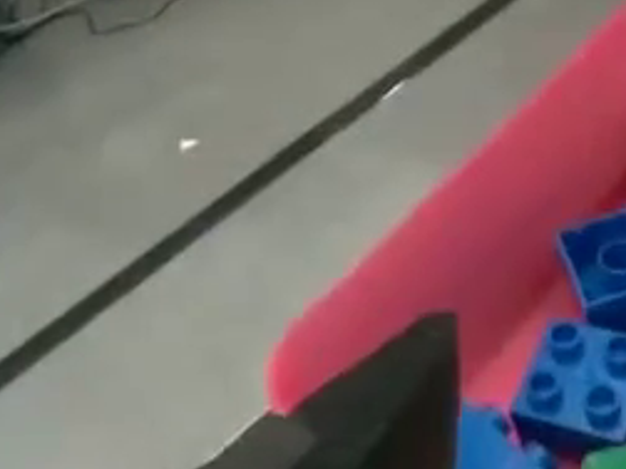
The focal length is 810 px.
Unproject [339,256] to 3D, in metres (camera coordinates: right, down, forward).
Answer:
(0.054, 0.042, 1.552)

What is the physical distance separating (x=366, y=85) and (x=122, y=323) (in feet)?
2.480

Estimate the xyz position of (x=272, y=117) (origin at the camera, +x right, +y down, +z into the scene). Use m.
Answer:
(-0.087, -0.275, 1.963)

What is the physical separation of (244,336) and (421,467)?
143.4 centimetres

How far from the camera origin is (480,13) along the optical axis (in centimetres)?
197.1

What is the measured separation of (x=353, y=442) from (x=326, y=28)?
2.173m

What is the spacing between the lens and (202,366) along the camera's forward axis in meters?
1.489

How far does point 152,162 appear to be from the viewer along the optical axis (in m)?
1.995

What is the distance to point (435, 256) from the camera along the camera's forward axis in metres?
0.210

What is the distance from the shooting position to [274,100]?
2.011 m

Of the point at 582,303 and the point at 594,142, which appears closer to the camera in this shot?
the point at 582,303

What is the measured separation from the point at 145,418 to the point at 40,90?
4.218 ft

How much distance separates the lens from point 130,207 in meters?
1.906

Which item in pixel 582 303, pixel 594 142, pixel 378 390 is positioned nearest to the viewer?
pixel 378 390

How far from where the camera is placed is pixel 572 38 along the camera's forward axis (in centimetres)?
177.3

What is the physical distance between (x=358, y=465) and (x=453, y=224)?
0.488 feet

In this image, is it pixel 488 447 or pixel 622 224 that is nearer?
pixel 488 447

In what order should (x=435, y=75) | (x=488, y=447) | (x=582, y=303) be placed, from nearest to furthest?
(x=488, y=447) → (x=582, y=303) → (x=435, y=75)

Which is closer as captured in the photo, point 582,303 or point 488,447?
point 488,447

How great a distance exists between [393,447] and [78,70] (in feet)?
8.205

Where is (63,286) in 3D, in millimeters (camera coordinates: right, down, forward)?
(-486, 104, 1790)

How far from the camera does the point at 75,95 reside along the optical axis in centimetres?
235.2

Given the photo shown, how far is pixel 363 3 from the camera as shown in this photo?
7.188 feet
